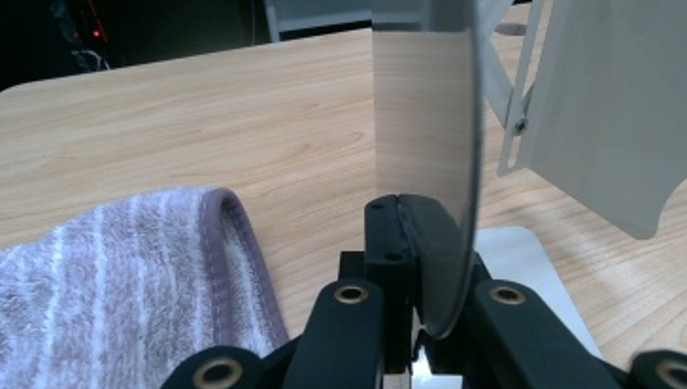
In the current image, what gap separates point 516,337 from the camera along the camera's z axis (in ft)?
0.197

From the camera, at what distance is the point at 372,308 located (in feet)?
0.227

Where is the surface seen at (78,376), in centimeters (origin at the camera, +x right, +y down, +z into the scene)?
(-8.5, 5.8, 13.3)

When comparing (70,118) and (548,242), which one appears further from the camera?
(70,118)

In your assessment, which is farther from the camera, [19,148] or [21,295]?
[19,148]

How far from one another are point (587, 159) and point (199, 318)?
0.634 ft

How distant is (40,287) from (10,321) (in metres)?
0.017

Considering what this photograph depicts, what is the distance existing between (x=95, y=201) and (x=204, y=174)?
0.225 feet

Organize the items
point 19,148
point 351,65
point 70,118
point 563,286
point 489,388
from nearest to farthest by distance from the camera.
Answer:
1. point 489,388
2. point 563,286
3. point 19,148
4. point 70,118
5. point 351,65

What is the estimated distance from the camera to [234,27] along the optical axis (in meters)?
1.531

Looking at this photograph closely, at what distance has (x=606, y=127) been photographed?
0.181 m

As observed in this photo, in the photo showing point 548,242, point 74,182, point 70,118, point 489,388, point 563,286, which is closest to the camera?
point 489,388

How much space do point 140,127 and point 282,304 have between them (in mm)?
228

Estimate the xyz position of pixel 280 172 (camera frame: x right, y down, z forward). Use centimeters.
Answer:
(-4.3, -1.5, 28.3)

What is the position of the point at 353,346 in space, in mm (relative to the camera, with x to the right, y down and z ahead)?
(2, 23, 60)

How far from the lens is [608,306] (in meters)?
0.182

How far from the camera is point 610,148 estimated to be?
183mm

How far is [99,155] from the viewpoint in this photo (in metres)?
0.314

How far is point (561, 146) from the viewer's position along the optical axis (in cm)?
20.4

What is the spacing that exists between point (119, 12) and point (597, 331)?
187.2 centimetres

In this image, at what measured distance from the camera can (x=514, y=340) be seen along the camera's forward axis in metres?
0.059

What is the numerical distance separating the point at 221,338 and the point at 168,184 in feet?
0.477

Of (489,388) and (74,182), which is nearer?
(489,388)
